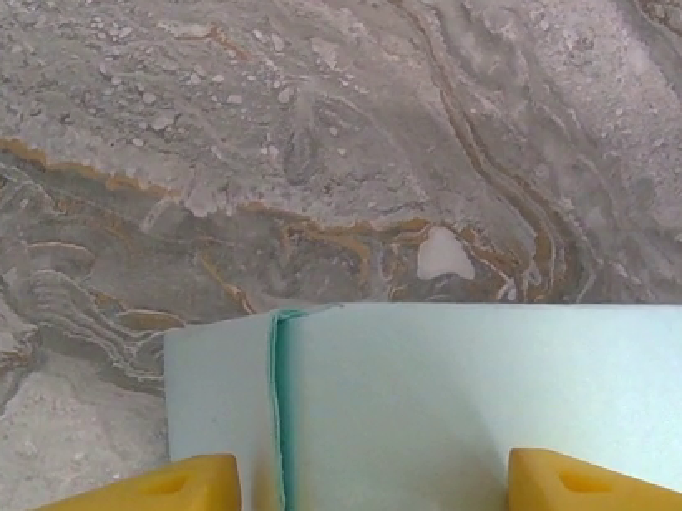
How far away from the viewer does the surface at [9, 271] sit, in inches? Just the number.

6.5

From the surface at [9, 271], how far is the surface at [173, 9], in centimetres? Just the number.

8.7

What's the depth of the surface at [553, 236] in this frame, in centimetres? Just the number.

23.2

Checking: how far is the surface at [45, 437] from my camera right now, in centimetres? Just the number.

16.4

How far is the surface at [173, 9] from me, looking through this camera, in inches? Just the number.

7.5

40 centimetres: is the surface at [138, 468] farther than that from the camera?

no

